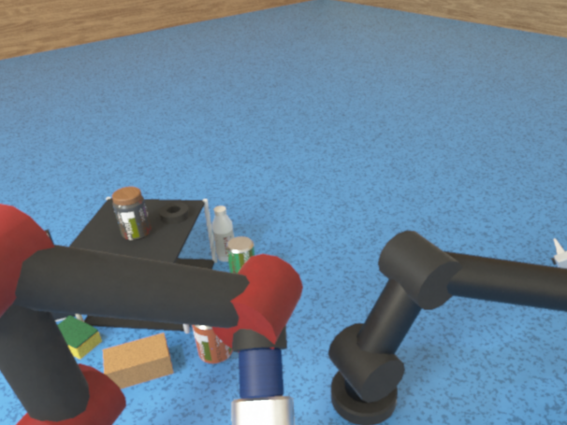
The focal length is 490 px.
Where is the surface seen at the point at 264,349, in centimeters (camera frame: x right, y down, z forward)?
(-2.7, 19.9, 70.3)

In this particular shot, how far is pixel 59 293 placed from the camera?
0.577 m

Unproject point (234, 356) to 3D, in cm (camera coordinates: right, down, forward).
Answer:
(-10.4, 30.8, 103.9)

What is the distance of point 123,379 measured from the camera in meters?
0.971

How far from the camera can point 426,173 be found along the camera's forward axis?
5.541 feet

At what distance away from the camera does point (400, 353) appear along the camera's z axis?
3.349 ft

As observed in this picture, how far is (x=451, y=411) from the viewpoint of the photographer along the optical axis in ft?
2.940

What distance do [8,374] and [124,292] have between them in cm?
17.2

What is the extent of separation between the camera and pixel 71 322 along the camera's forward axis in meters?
1.098

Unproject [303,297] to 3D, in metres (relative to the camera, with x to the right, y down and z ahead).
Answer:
(0.049, 0.207, 1.186)

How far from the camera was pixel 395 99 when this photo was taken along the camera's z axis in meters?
2.312

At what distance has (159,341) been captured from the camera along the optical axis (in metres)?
1.014

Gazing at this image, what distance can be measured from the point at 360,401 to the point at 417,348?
213 mm

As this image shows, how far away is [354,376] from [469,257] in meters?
0.279

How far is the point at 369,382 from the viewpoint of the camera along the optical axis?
2.677ft

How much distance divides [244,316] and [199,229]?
2.629 ft
